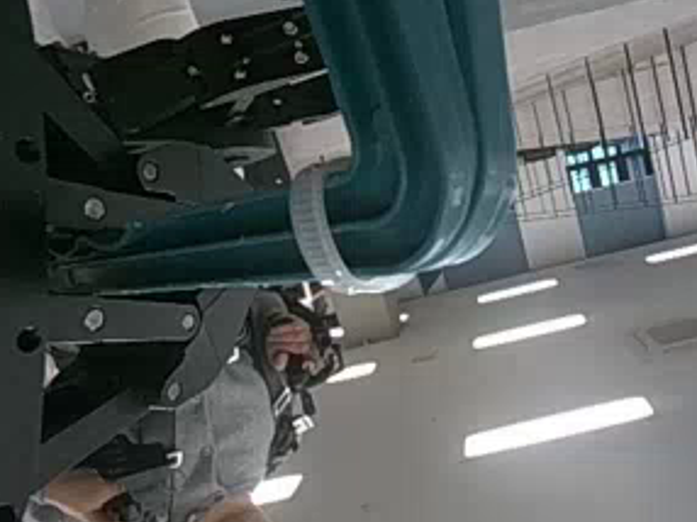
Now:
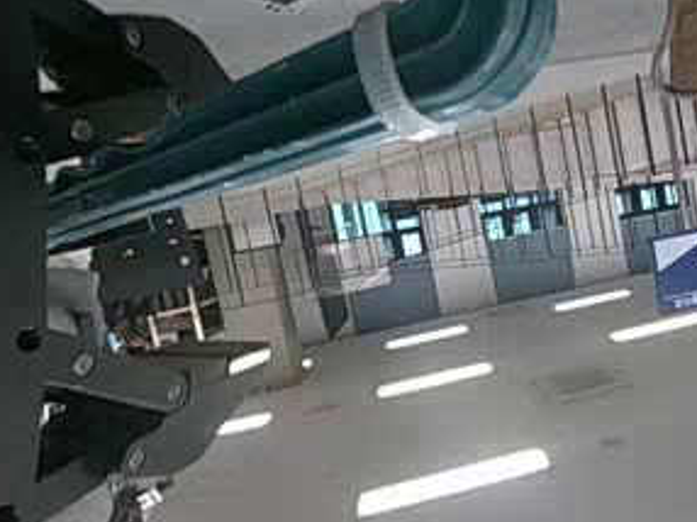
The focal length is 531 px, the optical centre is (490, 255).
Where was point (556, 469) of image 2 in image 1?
[661, 416]
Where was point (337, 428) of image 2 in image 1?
[437, 376]
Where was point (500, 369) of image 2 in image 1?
[595, 320]
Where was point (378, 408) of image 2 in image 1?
[475, 358]
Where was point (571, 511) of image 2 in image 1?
[679, 457]
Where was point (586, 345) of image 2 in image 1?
[684, 295]
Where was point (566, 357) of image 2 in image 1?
[663, 308]
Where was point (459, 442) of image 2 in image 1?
[558, 390]
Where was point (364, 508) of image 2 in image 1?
[471, 450]
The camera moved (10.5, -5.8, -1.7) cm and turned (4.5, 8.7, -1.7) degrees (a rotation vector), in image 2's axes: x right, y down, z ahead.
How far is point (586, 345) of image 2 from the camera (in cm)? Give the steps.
Match in image 1: (684, 295)
Lens distortion: small
Without the rotation = (684, 295) rotated by (-4.5, -8.7, 1.7) degrees = (596, 339)
Shift in x = 596 - 586 = 10 px
Pixels from centre = 596 - 490 = 106 px
Depth = (focal length * move right - pixels from centre * move ahead) / shift = (531 * 10.5 - 106 * (-1.7)) / 10 = (5575.5 - (-180.2)) / 10 = 5755.7 / 10 = 575.6 cm
